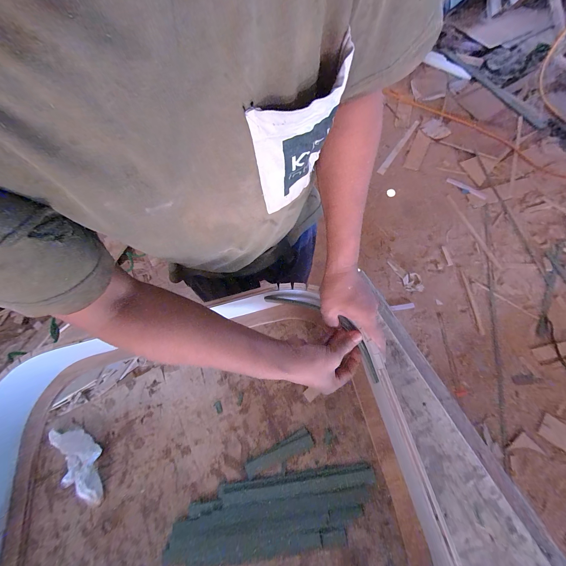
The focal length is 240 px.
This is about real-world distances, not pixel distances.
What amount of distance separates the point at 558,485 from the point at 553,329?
24.26 inches

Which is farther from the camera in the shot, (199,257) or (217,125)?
(199,257)

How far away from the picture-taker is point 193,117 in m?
0.171

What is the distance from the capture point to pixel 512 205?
132.1cm

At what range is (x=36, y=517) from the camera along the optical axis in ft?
1.298

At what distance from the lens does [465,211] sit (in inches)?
54.59

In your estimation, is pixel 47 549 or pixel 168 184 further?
pixel 47 549

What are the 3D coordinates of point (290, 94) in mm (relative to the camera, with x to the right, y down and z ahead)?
(6, -149, 189)

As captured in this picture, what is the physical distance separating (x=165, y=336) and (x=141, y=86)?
0.768 feet

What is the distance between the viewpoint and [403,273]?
1.331m

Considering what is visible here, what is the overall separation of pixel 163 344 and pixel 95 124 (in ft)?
0.720

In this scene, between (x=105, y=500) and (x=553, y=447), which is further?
(x=553, y=447)

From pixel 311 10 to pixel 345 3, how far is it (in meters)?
0.037

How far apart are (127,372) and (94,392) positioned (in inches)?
6.27

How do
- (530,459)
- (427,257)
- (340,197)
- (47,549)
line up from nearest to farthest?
(340,197), (47,549), (530,459), (427,257)

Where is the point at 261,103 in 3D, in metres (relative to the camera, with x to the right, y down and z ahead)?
(-0.016, -0.139, 0.184)

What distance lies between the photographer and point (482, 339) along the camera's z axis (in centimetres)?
114.6

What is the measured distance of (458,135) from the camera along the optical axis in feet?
5.083

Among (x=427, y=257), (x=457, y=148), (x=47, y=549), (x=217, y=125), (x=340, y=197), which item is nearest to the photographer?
(x=217, y=125)

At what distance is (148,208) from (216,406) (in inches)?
14.98

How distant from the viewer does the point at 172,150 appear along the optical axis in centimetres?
18.3

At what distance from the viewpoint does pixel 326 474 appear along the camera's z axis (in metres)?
0.389

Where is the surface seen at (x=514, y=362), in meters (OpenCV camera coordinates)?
(1.057, 0.363, 1.089)
